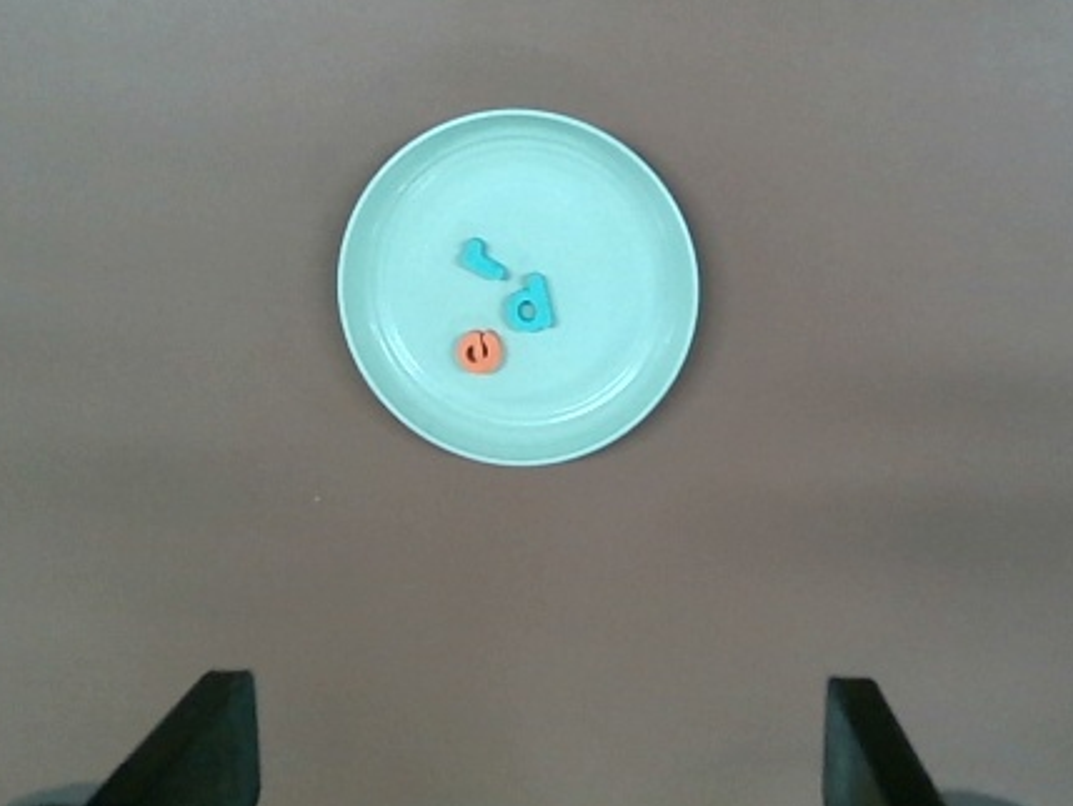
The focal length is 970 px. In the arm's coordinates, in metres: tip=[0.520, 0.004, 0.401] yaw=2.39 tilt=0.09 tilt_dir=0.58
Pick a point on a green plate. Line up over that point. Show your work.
Green plate: pixel (614, 234)
Where the gripper would land: (602, 310)
Error right in the image ~ 0.007 m
Error up in the image ~ 0.044 m
Image right, in the arm's axes = (cos(yaw), sin(yaw)) = (cos(2.39), sin(2.39)) = (-0.731, 0.683)
Image up, in the arm's axes = (-sin(yaw), cos(yaw)) = (-0.683, -0.731)
Move = error right * image right + error up * image up = 0.007 * (-0.731, 0.683) + 0.044 * (-0.683, -0.731) = (-0.035, -0.027) m
Target = tip + move = (0.520, 0.004) + (-0.035, -0.027) = (0.485, -0.023) m
Distance to move = sqrt((-0.035)**2 + (-0.027)**2) = 0.044 m
Lined up before moving (within 0.02 m)? 0.044 >= 0.02, so no
